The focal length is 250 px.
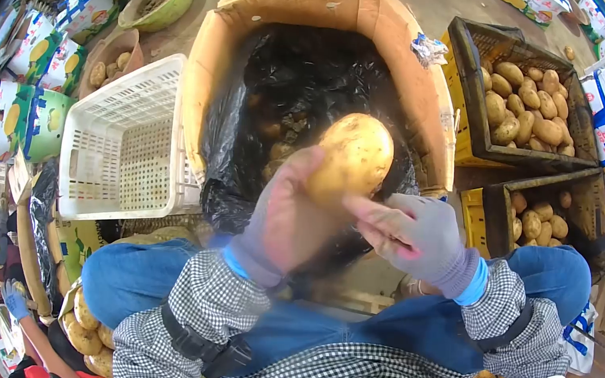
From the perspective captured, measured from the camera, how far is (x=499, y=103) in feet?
1.606

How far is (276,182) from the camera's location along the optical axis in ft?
0.716

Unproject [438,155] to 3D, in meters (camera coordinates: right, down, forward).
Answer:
(0.204, -0.053, 0.331)

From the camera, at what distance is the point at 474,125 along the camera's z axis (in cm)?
48.6

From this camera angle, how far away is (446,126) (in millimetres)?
308

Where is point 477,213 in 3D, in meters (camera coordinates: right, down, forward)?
(0.492, 0.062, 0.569)

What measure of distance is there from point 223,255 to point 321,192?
0.114 m

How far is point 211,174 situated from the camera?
0.339 meters

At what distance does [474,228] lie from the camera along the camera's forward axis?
1.910ft

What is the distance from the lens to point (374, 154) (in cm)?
22.5

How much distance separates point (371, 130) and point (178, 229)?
0.661 m

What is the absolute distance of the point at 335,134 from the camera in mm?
236

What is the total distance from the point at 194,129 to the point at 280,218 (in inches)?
9.74

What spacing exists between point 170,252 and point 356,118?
0.982 ft

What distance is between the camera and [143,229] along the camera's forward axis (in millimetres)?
759

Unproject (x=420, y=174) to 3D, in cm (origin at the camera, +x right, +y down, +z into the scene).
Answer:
(20.4, -2.7, 39.6)
